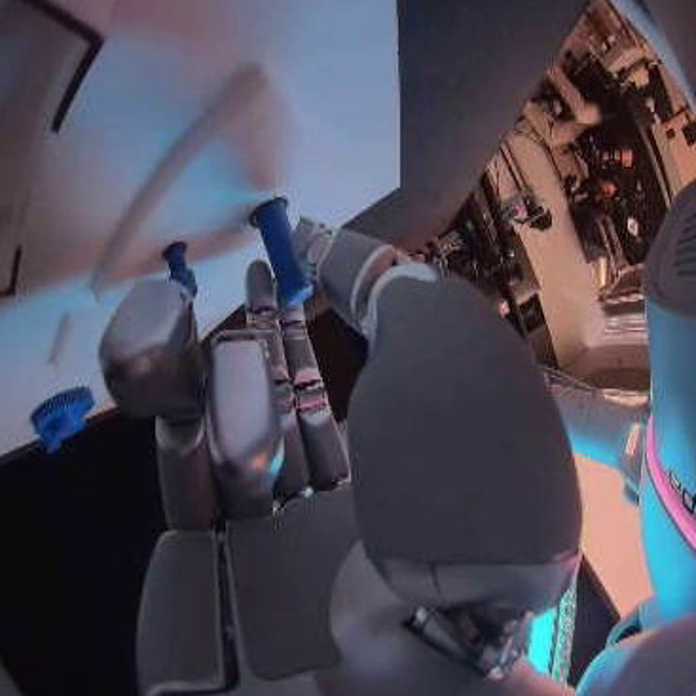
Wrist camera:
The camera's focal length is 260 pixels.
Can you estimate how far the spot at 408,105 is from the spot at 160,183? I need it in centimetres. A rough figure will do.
Around 13 centimetres.
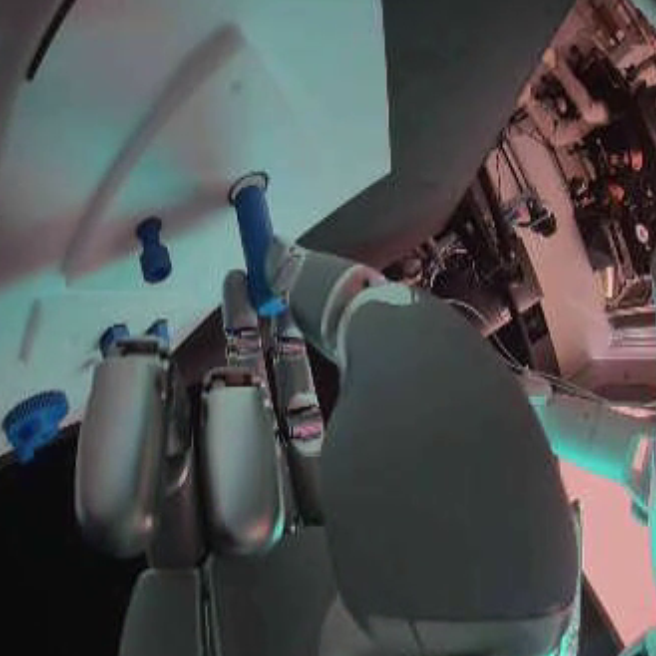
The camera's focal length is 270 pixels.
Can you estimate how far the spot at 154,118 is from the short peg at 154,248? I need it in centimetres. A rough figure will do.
Around 5 centimetres.
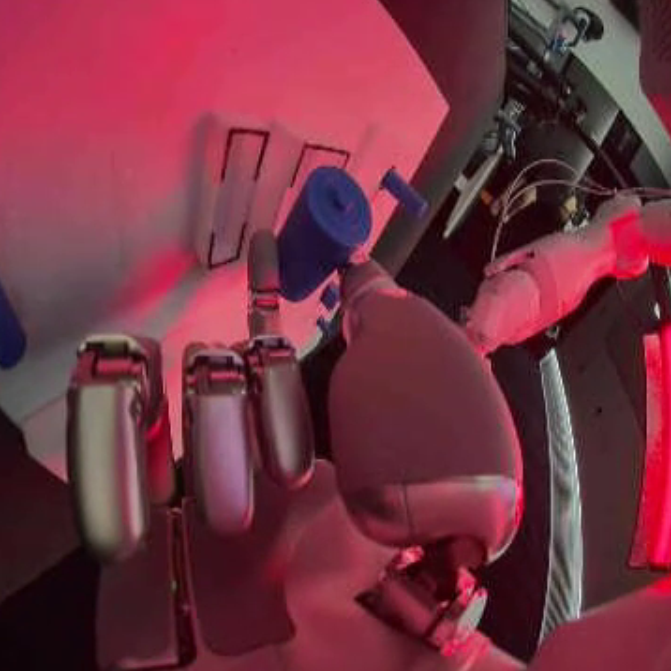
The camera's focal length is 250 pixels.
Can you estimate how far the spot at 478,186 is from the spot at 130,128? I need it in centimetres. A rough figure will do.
Around 176 centimetres.
